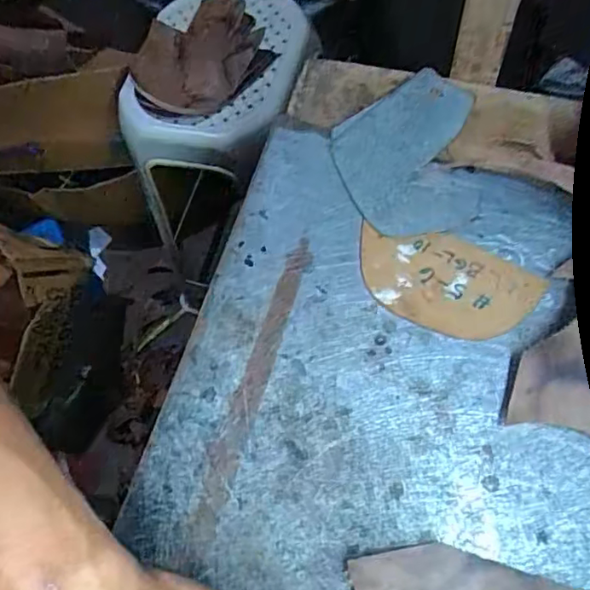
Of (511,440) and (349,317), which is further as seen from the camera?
(349,317)

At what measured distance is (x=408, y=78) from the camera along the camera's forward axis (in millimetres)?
465

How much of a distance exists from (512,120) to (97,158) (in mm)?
1009

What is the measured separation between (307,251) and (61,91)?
892 millimetres

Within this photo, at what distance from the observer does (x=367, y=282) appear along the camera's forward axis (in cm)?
40.8

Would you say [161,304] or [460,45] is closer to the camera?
[460,45]

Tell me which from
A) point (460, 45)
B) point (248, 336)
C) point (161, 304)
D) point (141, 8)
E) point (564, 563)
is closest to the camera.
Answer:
point (564, 563)

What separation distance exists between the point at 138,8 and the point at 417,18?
56.0 centimetres

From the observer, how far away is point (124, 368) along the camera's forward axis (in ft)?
4.470

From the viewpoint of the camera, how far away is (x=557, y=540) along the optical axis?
340 millimetres

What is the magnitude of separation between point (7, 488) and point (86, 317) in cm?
122.4

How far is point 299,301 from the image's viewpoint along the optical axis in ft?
1.335

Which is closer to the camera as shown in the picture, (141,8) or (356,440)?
(356,440)

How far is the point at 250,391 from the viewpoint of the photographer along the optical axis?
38.5cm

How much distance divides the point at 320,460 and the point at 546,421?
14.3cm

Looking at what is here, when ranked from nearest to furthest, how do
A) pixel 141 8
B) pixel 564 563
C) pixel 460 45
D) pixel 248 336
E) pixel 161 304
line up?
pixel 564 563 → pixel 248 336 → pixel 460 45 → pixel 141 8 → pixel 161 304

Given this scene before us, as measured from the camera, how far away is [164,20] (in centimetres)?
95.3

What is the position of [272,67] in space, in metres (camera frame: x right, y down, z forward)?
(-0.034, -0.341, 0.867)

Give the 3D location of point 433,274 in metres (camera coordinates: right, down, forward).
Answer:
(0.098, -0.014, 0.409)

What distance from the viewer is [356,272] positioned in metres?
0.412

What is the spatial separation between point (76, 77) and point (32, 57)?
219mm

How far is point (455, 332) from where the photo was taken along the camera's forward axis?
0.392 m

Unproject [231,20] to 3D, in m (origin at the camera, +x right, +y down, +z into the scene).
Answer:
(-0.096, -0.416, 0.879)
